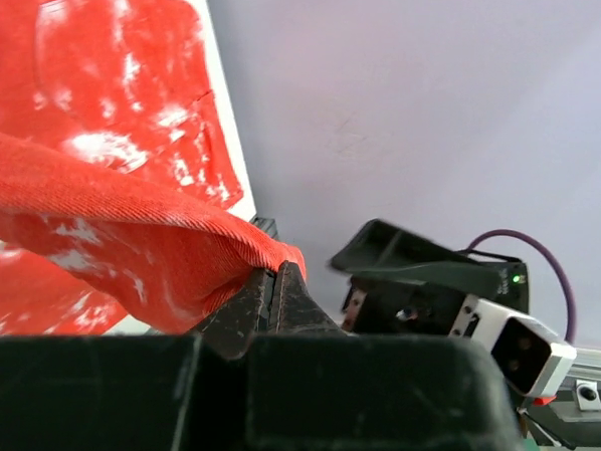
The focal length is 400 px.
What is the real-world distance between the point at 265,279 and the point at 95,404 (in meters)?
0.090

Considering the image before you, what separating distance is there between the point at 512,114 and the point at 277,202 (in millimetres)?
469

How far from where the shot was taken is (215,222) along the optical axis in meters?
0.138

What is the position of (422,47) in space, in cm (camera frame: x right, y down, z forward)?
(19.6, -28.6, 63.3)

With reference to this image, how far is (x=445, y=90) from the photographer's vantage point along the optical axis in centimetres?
65.3

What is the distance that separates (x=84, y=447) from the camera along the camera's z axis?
0.029 meters

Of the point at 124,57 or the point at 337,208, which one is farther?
the point at 337,208

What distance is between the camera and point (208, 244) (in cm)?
14.6

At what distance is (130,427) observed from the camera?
3.0cm

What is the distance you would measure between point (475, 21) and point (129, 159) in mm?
537

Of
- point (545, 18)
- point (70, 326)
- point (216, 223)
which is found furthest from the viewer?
point (545, 18)

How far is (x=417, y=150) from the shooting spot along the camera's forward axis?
0.716 meters

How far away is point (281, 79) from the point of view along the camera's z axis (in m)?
0.722

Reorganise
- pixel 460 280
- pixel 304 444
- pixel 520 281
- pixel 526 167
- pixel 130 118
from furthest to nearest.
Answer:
pixel 526 167
pixel 130 118
pixel 520 281
pixel 460 280
pixel 304 444

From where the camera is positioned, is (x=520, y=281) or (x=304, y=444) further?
(x=520, y=281)

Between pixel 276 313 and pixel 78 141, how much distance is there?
39.7 cm

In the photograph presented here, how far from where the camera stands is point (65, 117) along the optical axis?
39.9 centimetres

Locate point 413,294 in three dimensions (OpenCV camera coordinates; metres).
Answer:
(0.090, 0.055, 0.314)

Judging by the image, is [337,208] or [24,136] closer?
[24,136]

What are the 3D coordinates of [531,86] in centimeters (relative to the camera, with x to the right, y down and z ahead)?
(35.8, -21.5, 61.2)

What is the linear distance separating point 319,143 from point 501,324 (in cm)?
53.8

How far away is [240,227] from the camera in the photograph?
0.461 ft

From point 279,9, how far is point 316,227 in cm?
43.0
